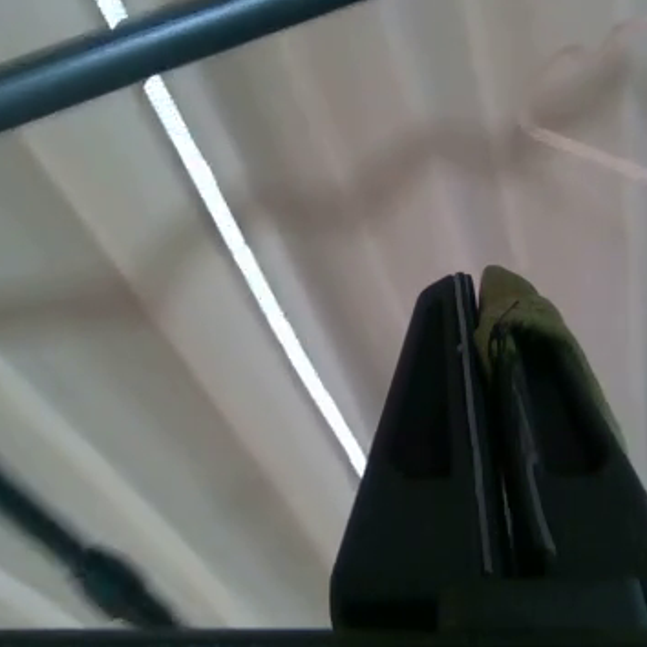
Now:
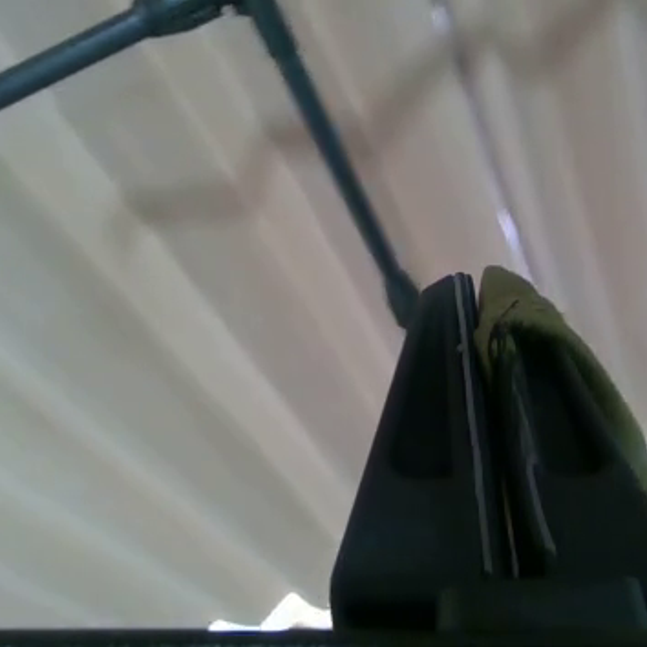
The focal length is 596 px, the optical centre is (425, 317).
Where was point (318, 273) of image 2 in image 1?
[74, 443]
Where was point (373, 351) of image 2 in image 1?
[163, 518]
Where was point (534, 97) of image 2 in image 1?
[345, 245]
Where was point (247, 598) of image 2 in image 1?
out of view
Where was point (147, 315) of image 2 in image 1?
out of view
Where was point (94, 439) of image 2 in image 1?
out of view
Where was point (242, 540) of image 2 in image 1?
out of view
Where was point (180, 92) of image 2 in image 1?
out of view
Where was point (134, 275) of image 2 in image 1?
out of view
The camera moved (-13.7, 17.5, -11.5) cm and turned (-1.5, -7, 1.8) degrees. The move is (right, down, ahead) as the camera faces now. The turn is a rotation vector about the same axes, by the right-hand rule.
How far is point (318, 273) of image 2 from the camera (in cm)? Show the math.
In image 1: (74, 443)
Lens distortion: small
With the camera's turn undone = (74, 443) rotated by (1.5, 7, -1.8) degrees = (171, 429)
Shift in y = 429 - 273 = 156 px
Pixels from centre = 429 - 317 = 112 px
Depth = (focal length × move down - pixels from centre × move ahead) / shift = (596 × 17.5 - 112 × (-11.5)) / 156 = (10430 - (-1288)) / 156 = 11718 / 156 = 75.1 cm
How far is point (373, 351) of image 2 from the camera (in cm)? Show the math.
In image 1: (163, 518)
Lens distortion: small
With the camera's turn undone = (163, 518) rotated by (1.5, 7, -1.8) degrees = (253, 499)
Shift in y = 499 - 351 = 148 px
Pixels from centre = 499 - 317 = 182 px
Depth = (focal length × move down - pixels from centre × move ahead) / shift = (596 × 17.5 - 182 × (-11.5)) / 148 = (10430 - (-2093)) / 148 = 12523 / 148 = 84.6 cm
